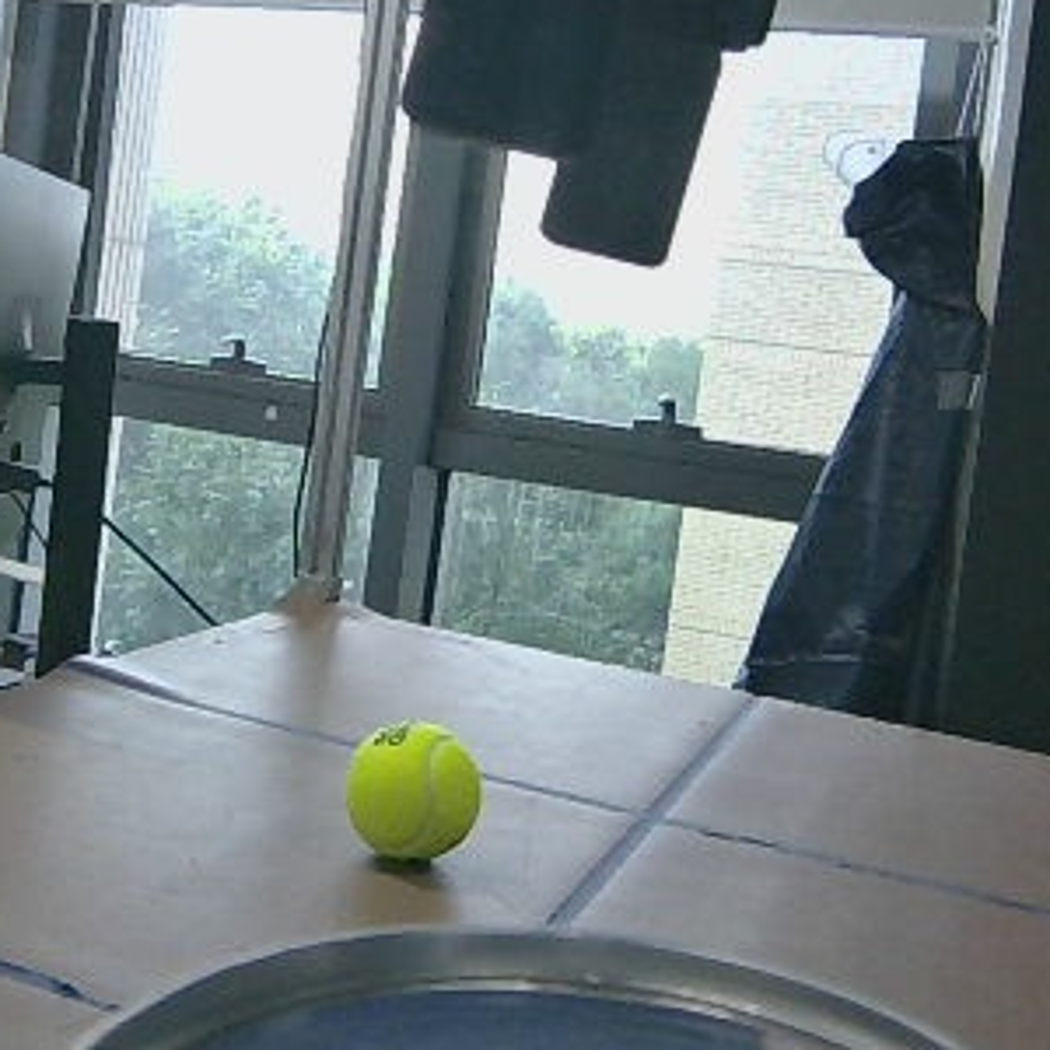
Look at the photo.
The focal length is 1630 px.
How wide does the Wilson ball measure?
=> 2.5 inches
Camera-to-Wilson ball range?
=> 30.5 inches
